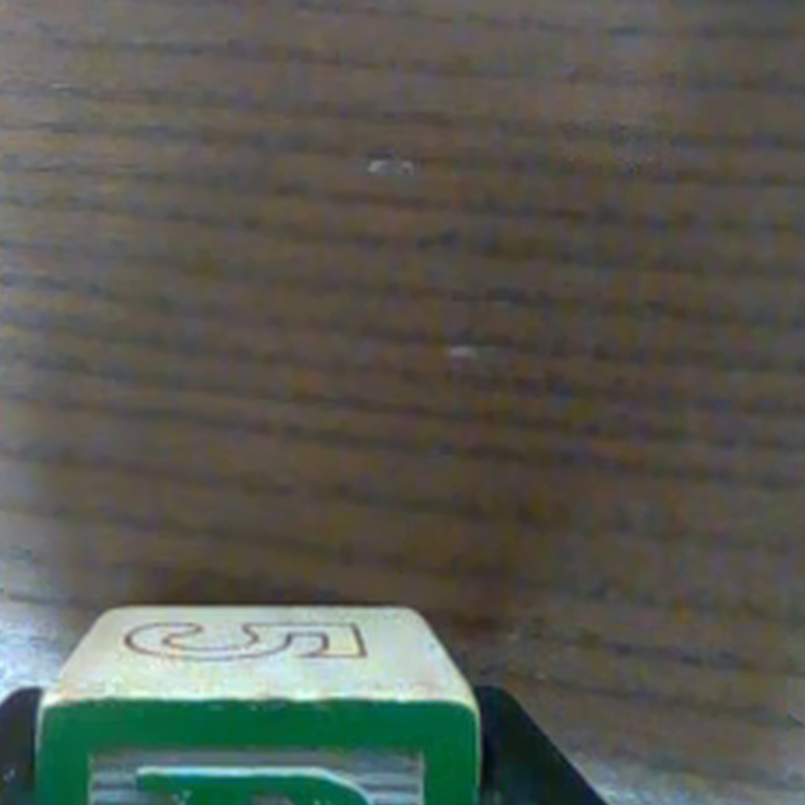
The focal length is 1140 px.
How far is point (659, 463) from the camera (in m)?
0.10
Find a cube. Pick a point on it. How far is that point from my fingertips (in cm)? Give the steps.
Where the fingertips would meet: pixel (223, 760), depth ~ 9.5 cm
Cube: pixel (253, 778), depth ~ 7.4 cm
Forward = object depth - fingertip depth = 7.4 - 9.5 = -2.1 cm
Right of the fingertips ~ 0.2 cm
Down from the fingertips ~ -0.6 cm
Distance = sqrt(forward**2 + right**2 + down**2) = sqrt((-2.1)**2 + 0.2**2 + (-0.6)**2) = 2.2 cm
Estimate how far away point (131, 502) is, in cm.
11.0
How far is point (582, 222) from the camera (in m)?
0.10
